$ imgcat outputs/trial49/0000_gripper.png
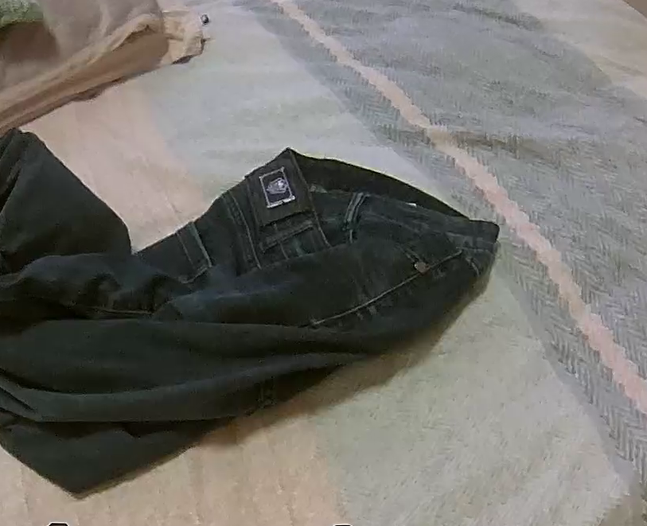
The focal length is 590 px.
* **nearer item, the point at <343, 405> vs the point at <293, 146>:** the point at <343, 405>
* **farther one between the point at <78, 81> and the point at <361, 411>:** the point at <78, 81>
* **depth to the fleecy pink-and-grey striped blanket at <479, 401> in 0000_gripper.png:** 45.2 centimetres
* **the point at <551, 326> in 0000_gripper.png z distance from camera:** 49.6 centimetres
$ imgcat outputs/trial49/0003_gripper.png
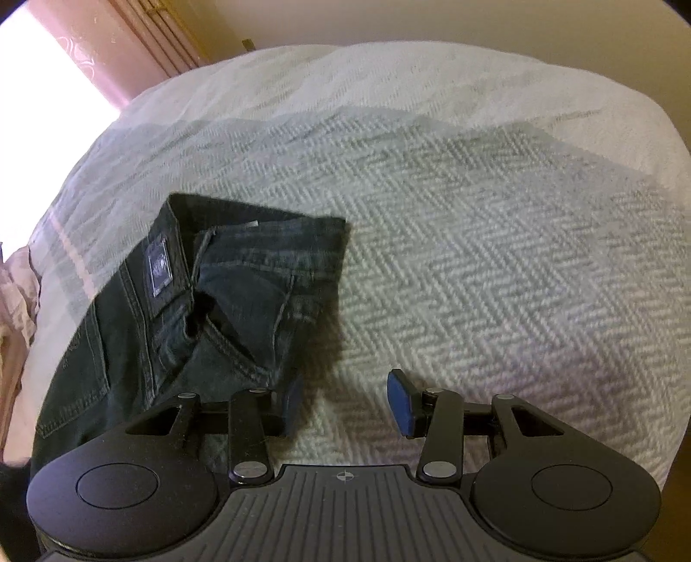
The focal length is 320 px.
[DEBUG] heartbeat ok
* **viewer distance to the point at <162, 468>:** 5.2 centimetres
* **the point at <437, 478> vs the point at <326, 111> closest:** the point at <437, 478>
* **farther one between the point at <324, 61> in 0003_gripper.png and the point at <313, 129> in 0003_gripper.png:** the point at <324, 61> in 0003_gripper.png
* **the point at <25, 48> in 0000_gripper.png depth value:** 78.8 centimetres
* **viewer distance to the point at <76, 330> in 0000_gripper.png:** 43.8 centimetres
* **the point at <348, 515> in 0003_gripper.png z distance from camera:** 4.7 centimetres
